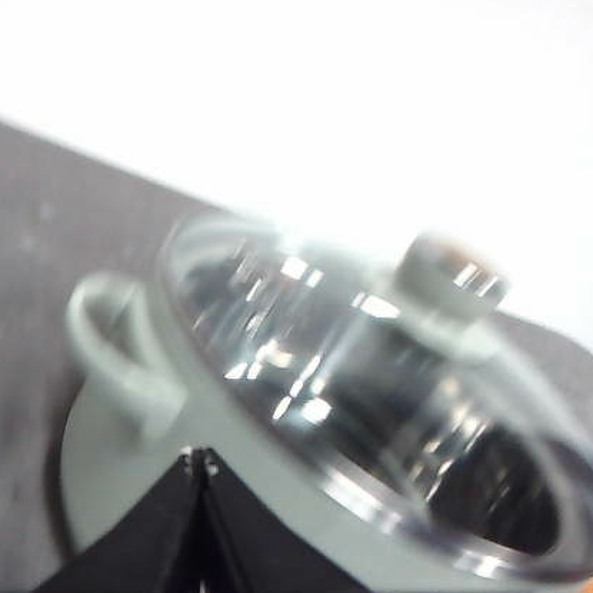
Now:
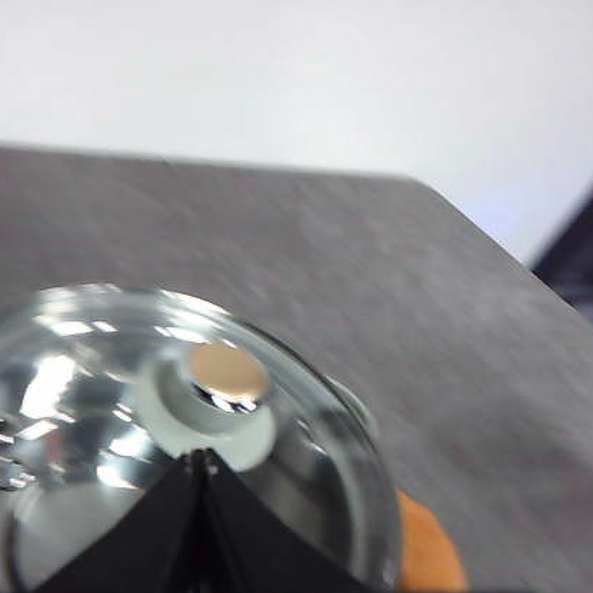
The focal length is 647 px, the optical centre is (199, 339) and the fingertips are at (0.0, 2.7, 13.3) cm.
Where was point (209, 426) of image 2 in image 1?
[444, 303]
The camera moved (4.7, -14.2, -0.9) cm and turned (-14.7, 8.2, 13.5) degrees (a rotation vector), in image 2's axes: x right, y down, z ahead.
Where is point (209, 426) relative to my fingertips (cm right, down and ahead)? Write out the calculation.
Match in image 1: (444, 303)
Lens distortion: small
Without the rotation = (444, 303) rotated by (14.7, -8.2, -13.5) degrees = (319, 89)
Disparity in y = 89 - 426 = -337 px
Pixels from centre = 89 - 339 = -250 px
Depth = (focal length × move down - pixels from centre × move ahead) / disparity = (647 × (-14.2) - (-250) × (-0.9)) / (-337) = (-9187.4 - 225) / (-337) = -9412.4 / (-337) = 27.9 cm
Right of the camera = (x - centre x) × depth / focal length = (209 - 199) × 27.9 / 647 = 0.4 cm
Down from the camera = (y - centre y) × depth / focal length = (426 - 339) × 27.9 / 647 = 3.8 cm
From the fingertips = (right, down, depth) - fingertips = (0.4, 3.8, 27.9) - (0.0, 2.7, 13.3) = (0.4, 1.1, 14.6) cm
Between the fingers? no
